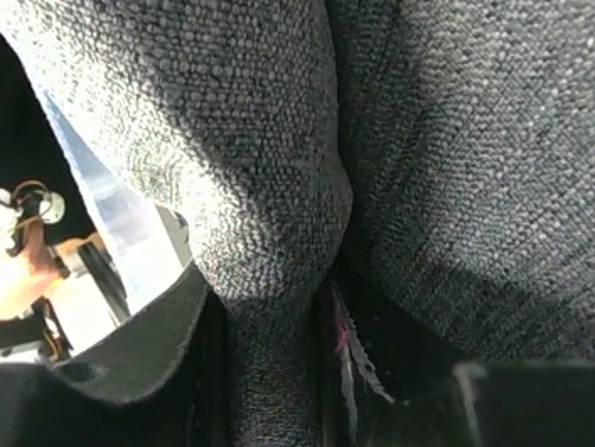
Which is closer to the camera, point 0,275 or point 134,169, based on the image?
point 134,169

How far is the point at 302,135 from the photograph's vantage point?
91 mm

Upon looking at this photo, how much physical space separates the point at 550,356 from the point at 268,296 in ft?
0.132

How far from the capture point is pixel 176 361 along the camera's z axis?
79 millimetres

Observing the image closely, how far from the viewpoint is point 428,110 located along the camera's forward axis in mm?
88

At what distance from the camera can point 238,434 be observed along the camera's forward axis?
114mm

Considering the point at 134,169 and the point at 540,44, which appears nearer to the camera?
the point at 540,44

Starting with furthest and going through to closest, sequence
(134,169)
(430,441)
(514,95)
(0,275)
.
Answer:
(0,275) → (134,169) → (514,95) → (430,441)

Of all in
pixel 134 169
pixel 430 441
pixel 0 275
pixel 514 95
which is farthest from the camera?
pixel 0 275

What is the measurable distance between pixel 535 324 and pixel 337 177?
0.114 feet

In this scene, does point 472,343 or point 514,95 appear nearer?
point 514,95

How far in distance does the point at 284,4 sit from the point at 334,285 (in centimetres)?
5.1

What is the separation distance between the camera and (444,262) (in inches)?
4.10

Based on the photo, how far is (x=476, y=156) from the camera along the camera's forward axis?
8.4 cm

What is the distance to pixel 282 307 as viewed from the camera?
4.04 inches

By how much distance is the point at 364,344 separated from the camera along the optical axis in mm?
87

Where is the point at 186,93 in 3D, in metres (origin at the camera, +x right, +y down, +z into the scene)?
(-0.014, -0.016, 0.080)

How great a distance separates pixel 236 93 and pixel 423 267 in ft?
0.151

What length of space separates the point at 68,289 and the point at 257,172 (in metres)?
0.973

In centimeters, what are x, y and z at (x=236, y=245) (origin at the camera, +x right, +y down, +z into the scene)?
(-0.9, 0.3, 9.6)

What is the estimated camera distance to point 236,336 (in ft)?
0.346

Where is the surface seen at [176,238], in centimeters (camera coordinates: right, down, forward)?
(-6.2, 0.7, 34.0)
